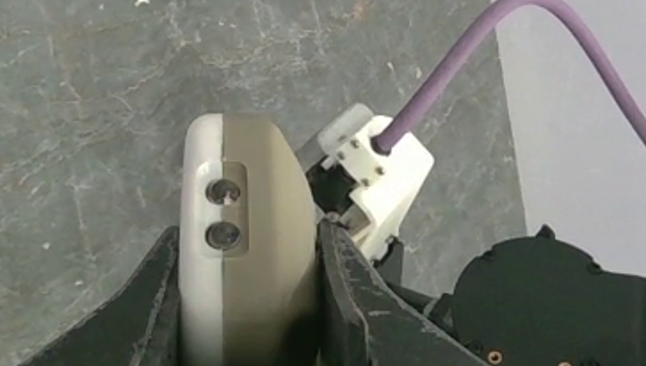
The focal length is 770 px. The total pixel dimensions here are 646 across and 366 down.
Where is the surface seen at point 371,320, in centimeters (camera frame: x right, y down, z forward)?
(0.6, 1.8, 10.0)

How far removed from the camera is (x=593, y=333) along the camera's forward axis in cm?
25.9

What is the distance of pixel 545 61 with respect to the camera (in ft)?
2.76

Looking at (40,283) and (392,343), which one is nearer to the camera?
(392,343)

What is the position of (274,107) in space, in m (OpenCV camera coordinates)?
(-0.034, -0.052, 0.521)

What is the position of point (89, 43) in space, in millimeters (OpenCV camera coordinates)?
(-126, -75, 401)

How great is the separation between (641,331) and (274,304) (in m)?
0.18

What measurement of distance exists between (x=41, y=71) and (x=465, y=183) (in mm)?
458

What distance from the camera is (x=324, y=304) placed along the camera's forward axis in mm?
118

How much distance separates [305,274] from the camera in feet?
0.39

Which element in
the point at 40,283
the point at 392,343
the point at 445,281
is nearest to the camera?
the point at 392,343

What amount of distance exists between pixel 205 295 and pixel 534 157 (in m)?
0.79

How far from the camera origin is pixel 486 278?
0.28m

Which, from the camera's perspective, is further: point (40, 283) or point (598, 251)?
point (598, 251)

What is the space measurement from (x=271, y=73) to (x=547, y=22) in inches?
16.96

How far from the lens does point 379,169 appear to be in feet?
1.04

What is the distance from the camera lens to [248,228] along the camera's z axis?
0.378 feet

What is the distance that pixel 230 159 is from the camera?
120 mm

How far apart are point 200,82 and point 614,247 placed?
0.53 metres

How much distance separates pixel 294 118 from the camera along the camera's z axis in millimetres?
536

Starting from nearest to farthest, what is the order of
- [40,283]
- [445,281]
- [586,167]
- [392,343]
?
[392,343] < [40,283] < [445,281] < [586,167]

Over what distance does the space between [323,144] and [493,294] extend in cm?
8.9

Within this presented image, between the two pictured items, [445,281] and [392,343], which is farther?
[445,281]
